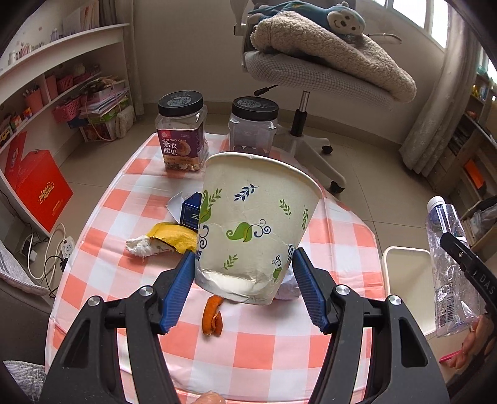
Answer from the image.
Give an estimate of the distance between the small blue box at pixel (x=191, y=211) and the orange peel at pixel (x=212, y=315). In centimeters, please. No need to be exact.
My estimate is 16 cm.
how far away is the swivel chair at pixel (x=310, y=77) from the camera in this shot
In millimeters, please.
The swivel chair at pixel (x=310, y=77) sits about 345 mm away.
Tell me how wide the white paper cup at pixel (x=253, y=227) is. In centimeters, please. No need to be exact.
6 cm
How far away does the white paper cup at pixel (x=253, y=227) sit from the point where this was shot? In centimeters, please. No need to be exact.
10 cm, roughly.
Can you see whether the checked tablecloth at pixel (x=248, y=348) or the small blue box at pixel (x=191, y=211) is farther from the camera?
The more distant is the small blue box.
